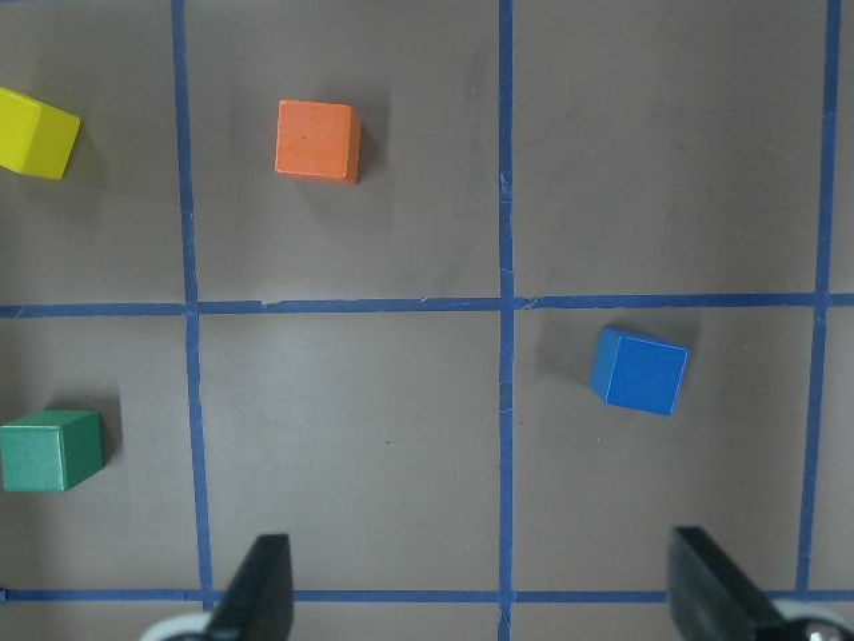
The green cube @ 51,453: still ahead of the fingertips after they advance 0.1 m in the direction they face?
(1) No
(2) Yes
2
Report the depth value at the blue block @ 638,370.
(1) 0.43 m
(2) 0.24 m
(3) 1.40 m
(4) 0.77 m
1
The blue block @ 638,370 sideways from the fingers: how far?
(1) right by 0.13 m
(2) left by 0.13 m
1
gripper has to go right for the green cube @ 51,453?
(1) No
(2) Yes
1
